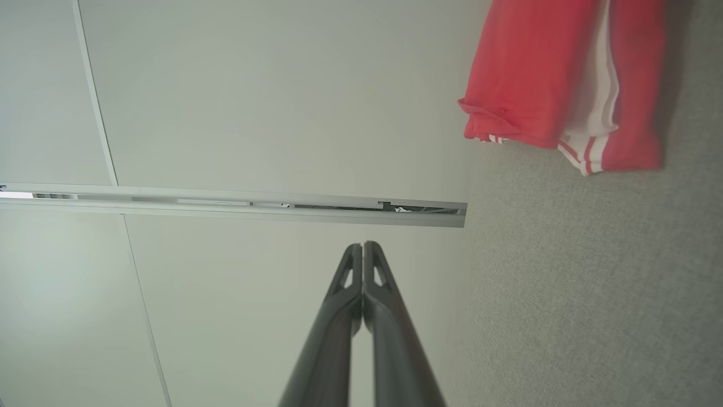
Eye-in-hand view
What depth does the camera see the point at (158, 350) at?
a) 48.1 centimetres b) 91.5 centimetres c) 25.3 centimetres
b) 91.5 centimetres
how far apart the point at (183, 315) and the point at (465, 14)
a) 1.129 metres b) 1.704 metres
a) 1.129 metres
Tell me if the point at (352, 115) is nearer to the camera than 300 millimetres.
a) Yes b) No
b) No
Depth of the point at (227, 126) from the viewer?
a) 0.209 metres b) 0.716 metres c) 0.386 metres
b) 0.716 metres
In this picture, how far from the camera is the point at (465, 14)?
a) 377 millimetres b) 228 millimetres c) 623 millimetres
c) 623 millimetres
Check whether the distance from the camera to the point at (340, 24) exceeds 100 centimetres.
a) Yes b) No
b) No
